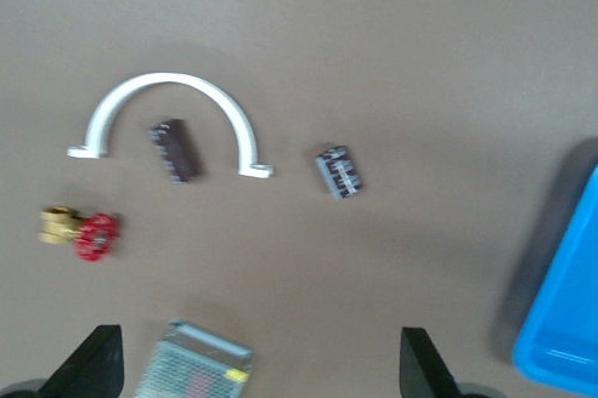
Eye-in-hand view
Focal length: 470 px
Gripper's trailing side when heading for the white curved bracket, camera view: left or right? Right.
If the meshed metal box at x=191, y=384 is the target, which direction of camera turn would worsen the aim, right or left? Right.
